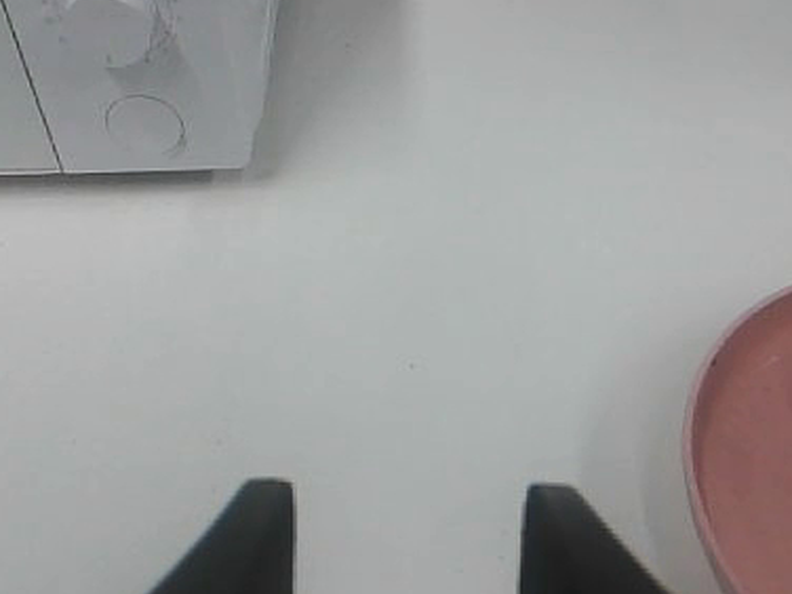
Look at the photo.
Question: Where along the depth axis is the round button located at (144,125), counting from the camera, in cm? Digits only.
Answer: 44.1

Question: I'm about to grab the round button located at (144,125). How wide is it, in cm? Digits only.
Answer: 3.1

